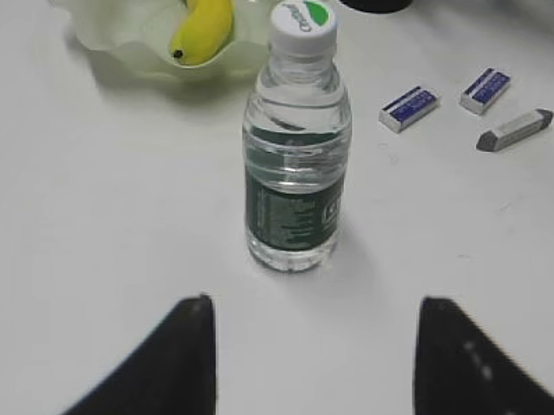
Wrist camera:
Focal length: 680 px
A person stands across from the camera looking straight at it. To that person, is the banana on the left or right side of the eraser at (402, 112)?
Answer:
right
Is it wrong to say the banana isn't to the left of the eraser?
Answer:
yes
With y measured upward from the image's bottom edge, is the y of the eraser greater than the y of the banana?
Answer:
no
If rows were numbered upward starting from the bottom edge, which of the banana or the eraser would be in a higher-numbered row?
Answer:
the banana
